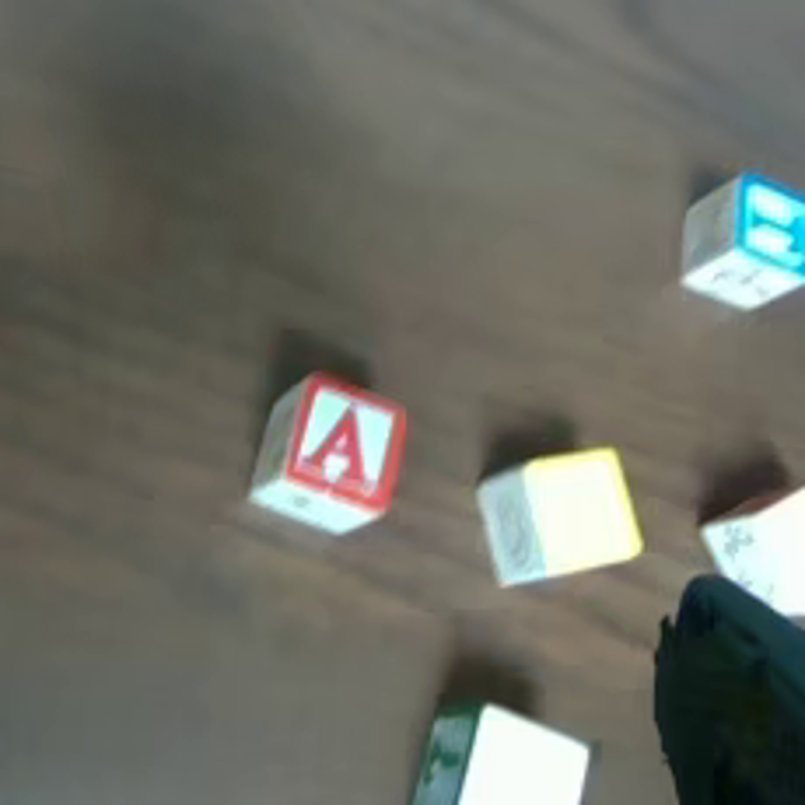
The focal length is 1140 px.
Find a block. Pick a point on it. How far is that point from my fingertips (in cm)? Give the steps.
Where the fingertips would meet: at (262, 636), depth ≈ 9.5 cm
Block: at (558, 498), depth ≈ 30.6 cm
Ahead = object depth - fingertip depth = 30.6 - 9.5 = 21.1 cm
Right of the fingertips ≈ 7.7 cm
Down from the fingertips ≈ 3.7 cm
Total distance = sqrt(ahead^2 + right^2 + down^2) = sqrt(21.1^2 + 7.7^2 + 3.7^2) = 22.8 cm
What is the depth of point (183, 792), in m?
0.28
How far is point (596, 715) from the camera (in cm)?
32.0
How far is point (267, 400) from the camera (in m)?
0.33
